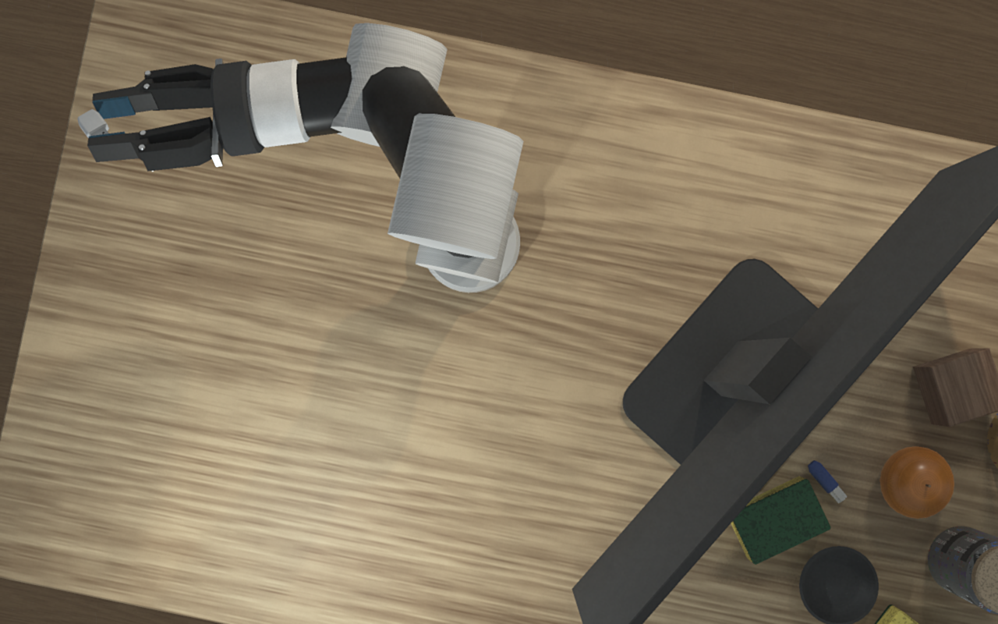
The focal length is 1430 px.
Camera-to-bowl seen at 839,586 range?
Approx. 4.9 ft

Could you tell me how far apart the monitor seen at 769,384 and the plug seen at 826,480 really are?
Approx. 1.0 ft

Find the distance between the bowl seen at 839,586 and the cube seen at 959,386.
Approx. 0.8 ft

Please tell me the depth of the monitor seen at 769,384 as seen from the camera.
Approx. 4.0 ft

Calculate the distance from the spot at pixel 569,502 to the spot at pixel 987,395.
Approx. 1.4 ft

Tell me if the plug seen at 826,480 is beyond 3 ft from the camera.
Yes

Taking 3 ft as the threshold, is the cube seen at 959,386 beyond it from the camera?
Yes

Depth of the spot at pixel 930,255 from the viewer?
Approx. 3.7 ft

